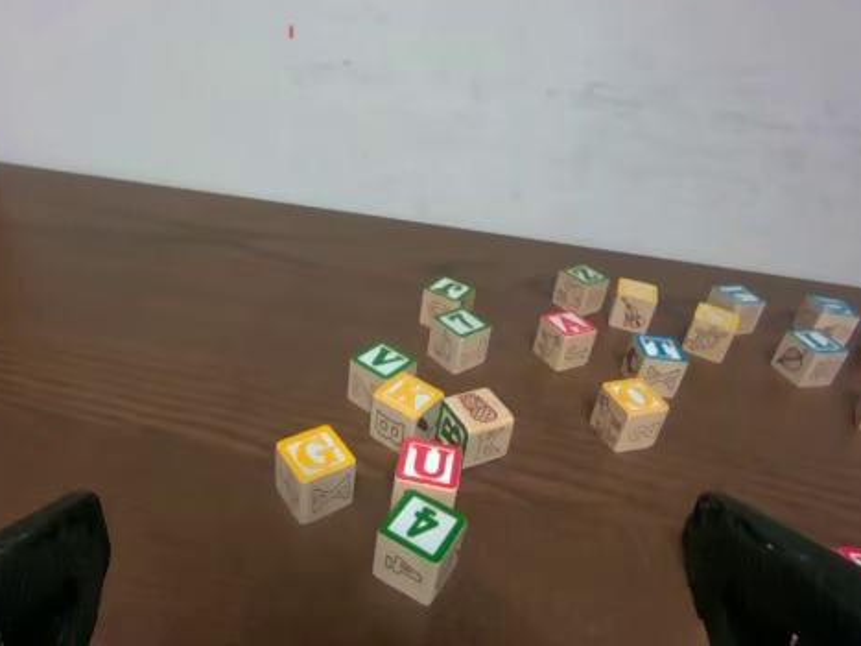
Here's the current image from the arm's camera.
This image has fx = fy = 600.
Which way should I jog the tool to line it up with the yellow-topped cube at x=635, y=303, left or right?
Right, no doubt.
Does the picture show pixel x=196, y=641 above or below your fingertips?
In the picture, pixel x=196, y=641 is below the fingertips.
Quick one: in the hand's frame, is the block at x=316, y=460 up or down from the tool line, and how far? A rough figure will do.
The gripper's vertical error to the block at x=316, y=460, expressed in its own frame, is 12 centimeters down.
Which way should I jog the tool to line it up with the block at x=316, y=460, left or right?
Left, no doubt.
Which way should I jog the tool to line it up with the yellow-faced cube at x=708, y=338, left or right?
Right, no doubt.
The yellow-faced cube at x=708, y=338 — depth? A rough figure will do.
Maybe 44 centimeters.
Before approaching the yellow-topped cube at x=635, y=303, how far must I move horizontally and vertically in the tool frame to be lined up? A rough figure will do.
It's 19 centimeters to the right and 12 centimeters down in the gripper's frame.
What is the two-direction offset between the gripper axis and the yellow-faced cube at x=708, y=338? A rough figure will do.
The in-plane displacement from the gripper axis to the yellow-faced cube at x=708, y=338 amounts to 24 centimeters to the right and 14 centimeters down.
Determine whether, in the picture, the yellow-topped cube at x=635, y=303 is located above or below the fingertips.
In the picture, the yellow-topped cube at x=635, y=303 is above the fingertips.
